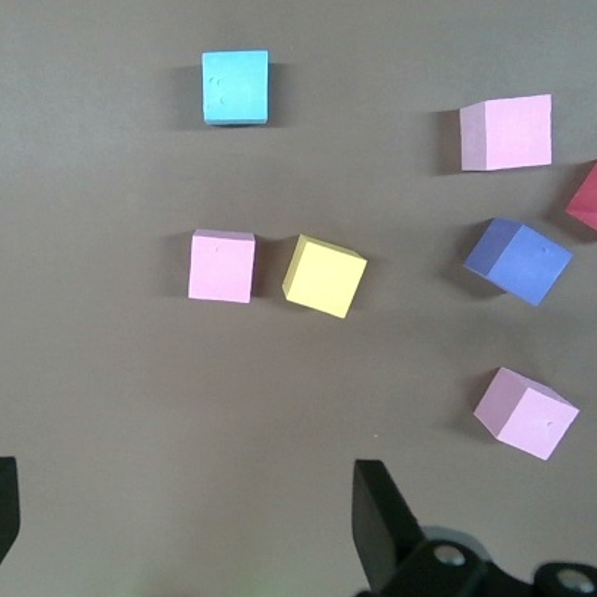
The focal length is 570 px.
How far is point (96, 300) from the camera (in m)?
0.624
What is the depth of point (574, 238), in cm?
59.8
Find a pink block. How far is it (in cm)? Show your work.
Location: (505, 131)
Edge pixels: (503, 99), (509, 168)
Size in the image = sqrt((509 - 503)^2 + (168 - 99)^2) = 69 px
Physical size: about 6.3 cm
Depth = focal length * physical size / size in the image = 570 * 6.3 / 69 = 52.0 cm
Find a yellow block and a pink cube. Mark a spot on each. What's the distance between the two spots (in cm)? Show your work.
Yellow block: at (325, 271), depth: about 54.9 cm
Pink cube: at (525, 413), depth: about 56.9 cm
Difference across the image: about 25.1 cm
Depth difference = 56.9 - 54.9 = 2.0 cm
Total distance = sqrt(difference across the image^2 + depth difference^2) = sqrt(25.1^2 + 2.0^2) = 25.2 cm
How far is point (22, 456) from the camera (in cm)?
66.2
